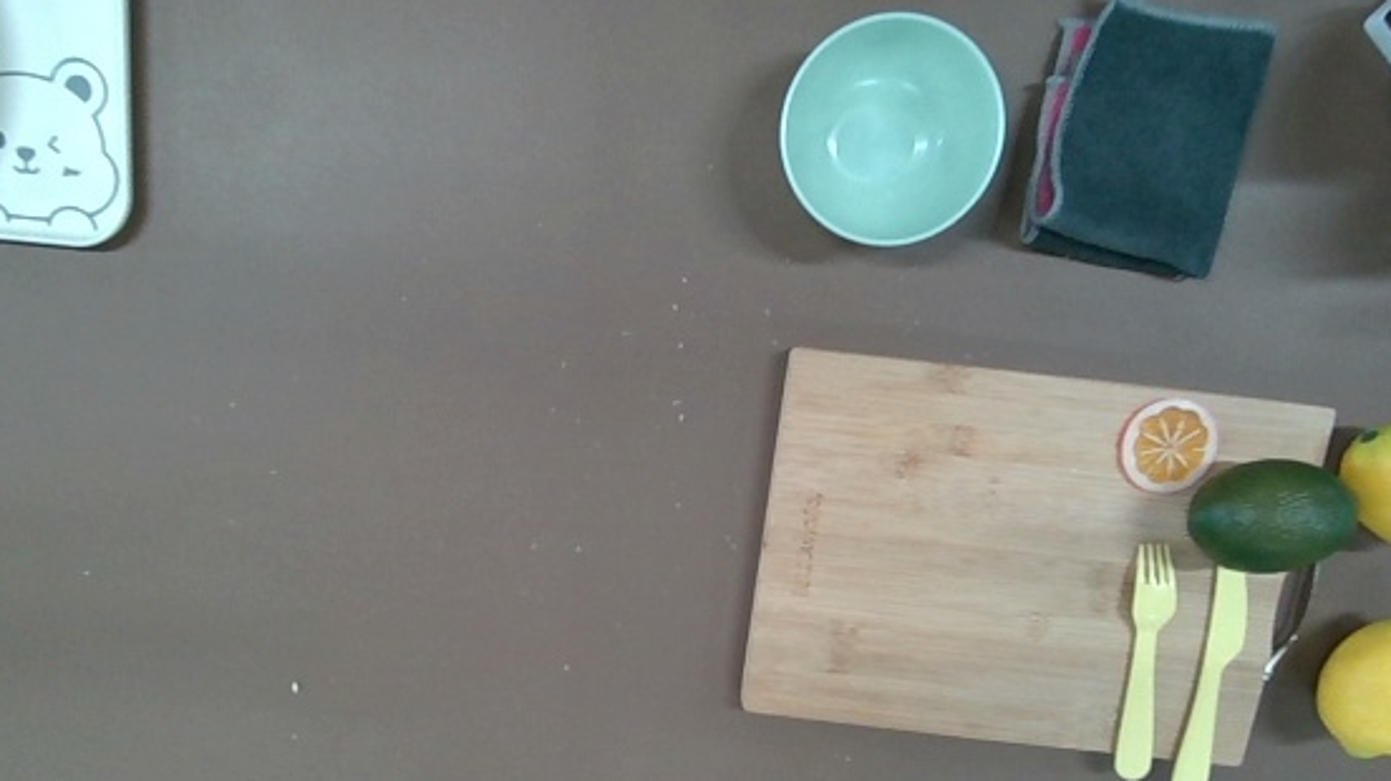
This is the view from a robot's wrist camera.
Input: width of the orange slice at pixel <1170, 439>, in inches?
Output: The orange slice at pixel <1170, 439>: about 2.2 inches.
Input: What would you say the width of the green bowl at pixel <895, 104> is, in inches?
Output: 4.6 inches or so.
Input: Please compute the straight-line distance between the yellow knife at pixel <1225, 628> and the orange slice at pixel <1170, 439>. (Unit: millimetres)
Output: My estimate is 129 millimetres.
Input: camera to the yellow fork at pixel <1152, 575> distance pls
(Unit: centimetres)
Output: It's about 59.7 centimetres away.
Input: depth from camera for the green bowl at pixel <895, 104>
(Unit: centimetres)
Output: Roughly 55.3 centimetres.
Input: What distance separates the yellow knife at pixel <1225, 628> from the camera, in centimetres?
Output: 60.6 centimetres or so.
